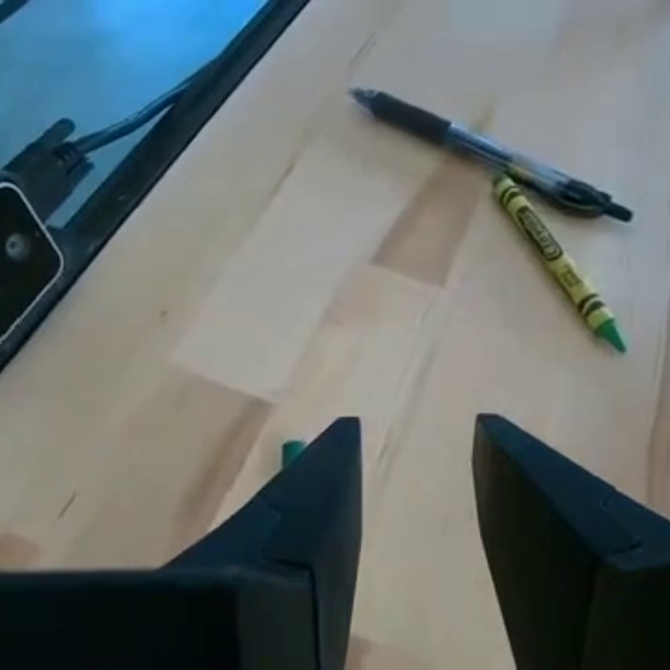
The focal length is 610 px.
Query: How far is the yellow-green crayon at (566, 261) from the end of the gripper fingers? Round it. Write numbers in words.
Result: fifteen centimetres
Query: How far is the black pen at (484, 147) from the end of the gripper fingers? Round it. Write numbers in words.
Result: nineteen centimetres
